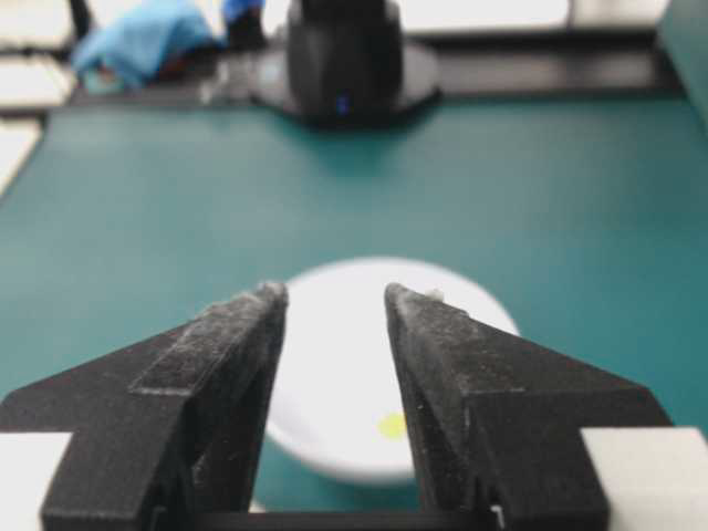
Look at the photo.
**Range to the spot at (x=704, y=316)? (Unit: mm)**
Approximately 508 mm.

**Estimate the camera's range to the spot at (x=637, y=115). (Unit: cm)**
74.8 cm, roughly.

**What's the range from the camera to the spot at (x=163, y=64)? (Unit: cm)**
It's 80.3 cm away.

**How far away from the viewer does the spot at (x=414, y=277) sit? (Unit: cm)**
About 46.6 cm from the camera.

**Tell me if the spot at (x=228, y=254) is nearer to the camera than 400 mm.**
no

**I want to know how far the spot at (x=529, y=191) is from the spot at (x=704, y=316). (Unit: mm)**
Around 189 mm, point to point.

